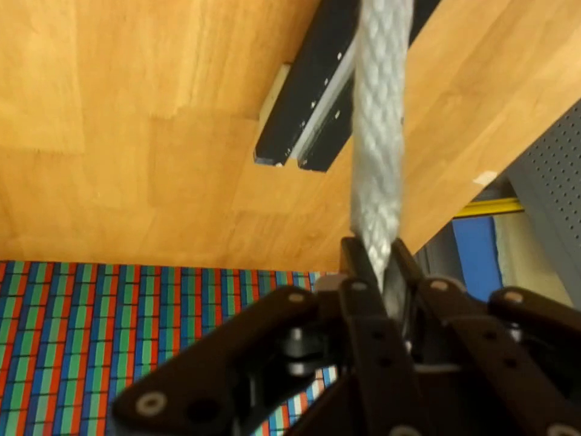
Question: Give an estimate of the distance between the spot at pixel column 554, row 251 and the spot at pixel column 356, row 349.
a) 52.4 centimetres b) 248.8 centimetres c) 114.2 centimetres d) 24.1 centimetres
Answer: c)

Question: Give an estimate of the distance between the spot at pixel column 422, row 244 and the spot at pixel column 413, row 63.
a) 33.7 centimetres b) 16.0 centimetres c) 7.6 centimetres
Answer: a)

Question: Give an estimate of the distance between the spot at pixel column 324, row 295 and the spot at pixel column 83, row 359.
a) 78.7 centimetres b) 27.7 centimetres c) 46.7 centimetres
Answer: a)

